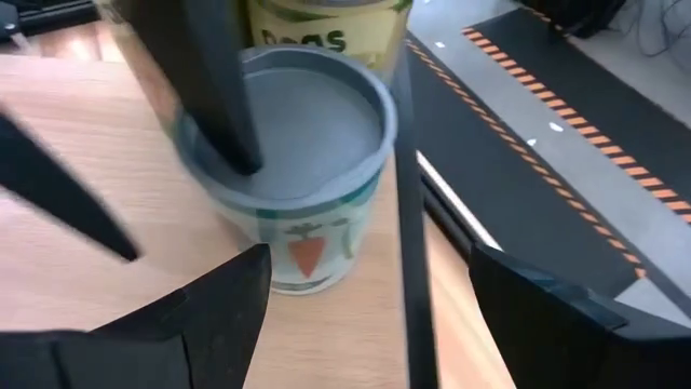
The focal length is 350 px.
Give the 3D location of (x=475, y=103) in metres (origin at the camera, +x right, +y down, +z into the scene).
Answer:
(0.620, -0.432, 1.622)

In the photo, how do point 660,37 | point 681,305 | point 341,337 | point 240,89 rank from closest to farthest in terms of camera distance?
point 240,89 < point 341,337 < point 681,305 < point 660,37

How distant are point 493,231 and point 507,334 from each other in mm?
1303

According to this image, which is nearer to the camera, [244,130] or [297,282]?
[244,130]

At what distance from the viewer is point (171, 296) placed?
0.229ft

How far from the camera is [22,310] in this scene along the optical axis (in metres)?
0.150

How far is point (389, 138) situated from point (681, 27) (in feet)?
9.439

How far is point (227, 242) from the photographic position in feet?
0.564

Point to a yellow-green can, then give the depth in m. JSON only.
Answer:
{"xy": [323, 31], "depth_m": 0.124}

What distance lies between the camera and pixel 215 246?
0.171m

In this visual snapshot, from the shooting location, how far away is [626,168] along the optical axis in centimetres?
148.2

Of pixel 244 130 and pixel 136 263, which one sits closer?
pixel 244 130

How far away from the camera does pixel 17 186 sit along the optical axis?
63mm

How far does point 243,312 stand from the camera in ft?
0.269

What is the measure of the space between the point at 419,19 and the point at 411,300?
2.110 meters

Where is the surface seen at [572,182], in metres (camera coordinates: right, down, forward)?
(0.948, -0.058, 1.428)

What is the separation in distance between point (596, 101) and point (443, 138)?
857 millimetres

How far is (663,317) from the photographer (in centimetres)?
117.0
